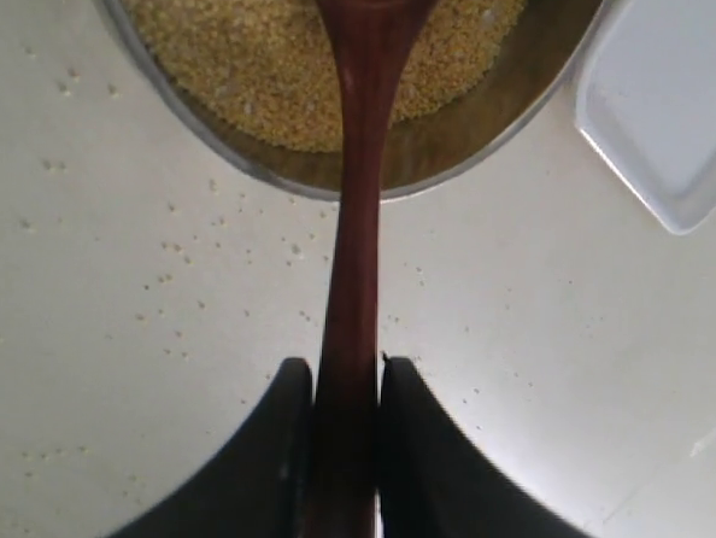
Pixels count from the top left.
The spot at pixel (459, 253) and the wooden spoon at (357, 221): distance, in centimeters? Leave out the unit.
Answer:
18.4
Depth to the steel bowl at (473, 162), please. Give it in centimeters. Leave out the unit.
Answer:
16.3
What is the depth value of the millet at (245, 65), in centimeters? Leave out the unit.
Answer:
13.4
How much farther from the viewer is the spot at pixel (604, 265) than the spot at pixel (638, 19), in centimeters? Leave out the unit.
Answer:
9.7
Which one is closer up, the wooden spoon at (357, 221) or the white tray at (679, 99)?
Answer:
wooden spoon
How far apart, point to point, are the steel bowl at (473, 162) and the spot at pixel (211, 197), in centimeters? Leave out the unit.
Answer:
8.9
